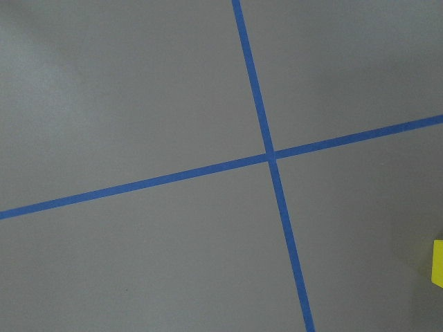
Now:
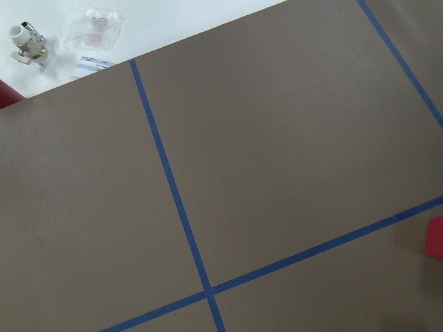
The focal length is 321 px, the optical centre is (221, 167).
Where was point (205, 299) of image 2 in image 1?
[266, 162]
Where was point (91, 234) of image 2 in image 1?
[143, 77]
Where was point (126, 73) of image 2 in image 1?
out of view
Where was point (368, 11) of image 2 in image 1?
out of view
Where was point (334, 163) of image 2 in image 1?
[440, 33]
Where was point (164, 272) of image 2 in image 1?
[223, 129]
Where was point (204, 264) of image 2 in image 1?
[269, 126]
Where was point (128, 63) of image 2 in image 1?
out of view
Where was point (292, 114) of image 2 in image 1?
out of view
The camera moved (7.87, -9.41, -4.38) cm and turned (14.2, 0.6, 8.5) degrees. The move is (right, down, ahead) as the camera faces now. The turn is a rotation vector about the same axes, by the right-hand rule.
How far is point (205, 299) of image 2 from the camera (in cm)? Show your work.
In image 1: (266, 162)
Lens distortion: small
With the camera's turn undone = (266, 162) rotated by (-14.2, -0.6, -8.5) degrees = (268, 236)
Shift in x = 268 − 205 = 63 px
Pixels from centre = 268 − 221 = 47 px
Depth = (focal length × move right − pixels from centre × move ahead) ÷ shift = (321 × 7.87 − 47 × (-4.38)) ÷ 63 = (2526.27 − (-205.86)) ÷ 63 = 2732.13 ÷ 63 = 43.4 cm
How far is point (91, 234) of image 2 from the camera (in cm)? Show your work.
In image 1: (143, 77)
Lens distortion: small
With the camera's turn undone = (143, 77) rotated by (-14.2, -0.6, -8.5) degrees = (136, 171)
Shift in y = 171 − 234 = -63 px
Pixels from centre = 171 − 167 = 4 px
Depth = (focal length × move down − pixels from centre × move ahead) ÷ shift = (321 × (-9.41) − 4 × (-4.38)) ÷ (-63) = (-3020.61 − (-17.52)) ÷ (-63) = -3003.09 ÷ (-63) = 47.7 cm
